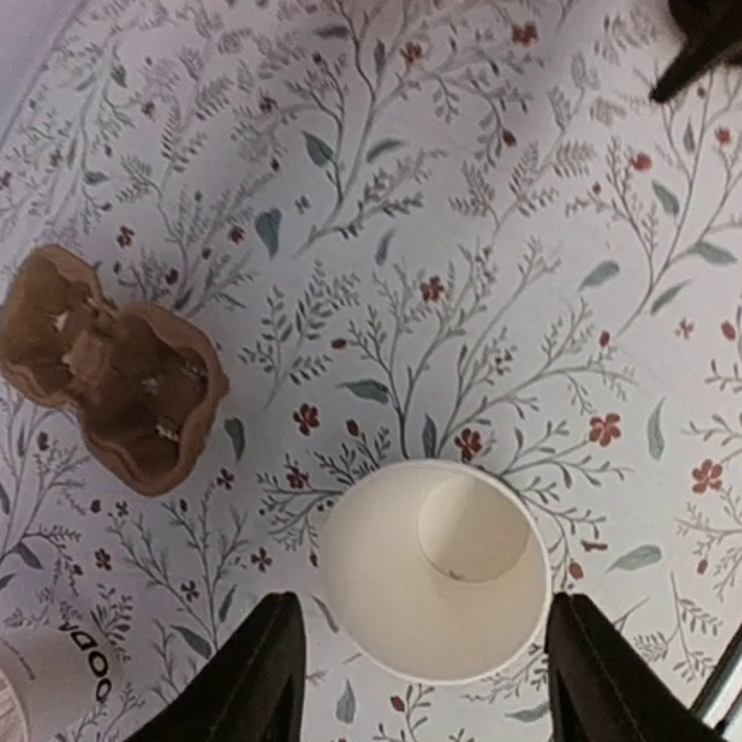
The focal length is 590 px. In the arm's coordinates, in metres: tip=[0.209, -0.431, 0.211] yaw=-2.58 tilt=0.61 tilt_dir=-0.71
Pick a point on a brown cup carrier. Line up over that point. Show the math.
Brown cup carrier: pixel (141, 377)
Going straight down, the gripper lands at: (511, 476)
Offset right in the image ≈ -0.233 m
Offset up in the image ≈ 0.053 m
Image right, in the arm's axes = (cos(yaw), sin(yaw)) = (cos(-2.58), sin(-2.58)) = (-0.846, -0.533)
Image up, in the arm's axes = (-sin(yaw), cos(yaw)) = (0.533, -0.846)
Move = offset right · image right + offset up · image up = -0.233 · (-0.846, -0.533) + 0.053 · (0.533, -0.846) = (0.225, 0.079) m
New position = tip + move = (0.209, -0.431) + (0.225, 0.079) = (0.434, -0.352) m
Distance to move = √(0.225² + 0.079²) = 0.238 m
Lined up before moving (within 0.02 m)? 0.238 ≥ 0.02, so no
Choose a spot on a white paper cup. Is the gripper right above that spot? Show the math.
White paper cup: pixel (60, 672)
Going straight down, the gripper lands at: (511, 476)
Offset right in the image ≈ -0.274 m
Offset up in the image ≈ -0.144 m
Image right, in the arm's axes = (cos(yaw), sin(yaw)) = (cos(-2.58), sin(-2.58)) = (-0.846, -0.533)
Image up, in the arm's axes = (-sin(yaw), cos(yaw)) = (0.533, -0.846)
Move = offset right · image right + offset up · image up = -0.274 · (-0.846, -0.533) + (-0.144) · (0.533, -0.846) = (0.155, 0.268) m
New position = tip + move = (0.209, -0.431) + (0.155, 0.268) = (0.364, -0.163) m
Distance to move = √(0.155² + 0.268²) = 0.310 m
Lined up (within 0.02 m)? 0.310 ≥ 0.02, so no
